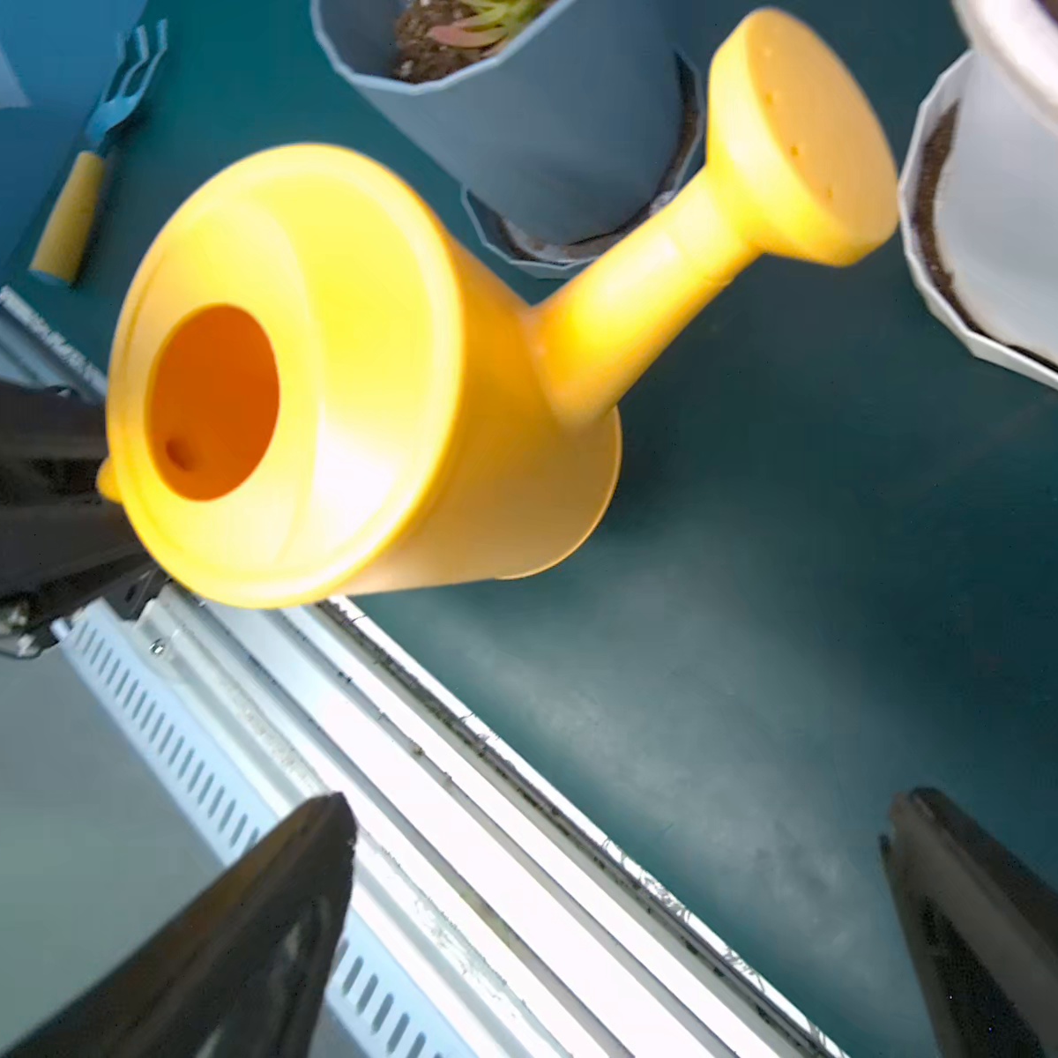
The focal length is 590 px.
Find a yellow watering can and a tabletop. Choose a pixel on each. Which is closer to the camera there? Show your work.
Yellow watering can: pixel (357, 384), depth ≈ 11.6 cm
Tabletop: pixel (1045, 642), depth ≈ 22.5 cm
Compare the depths: 11.6 < 22.5
Answer: yellow watering can
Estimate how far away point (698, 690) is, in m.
0.263
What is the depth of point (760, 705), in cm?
25.4
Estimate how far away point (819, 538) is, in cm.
25.7
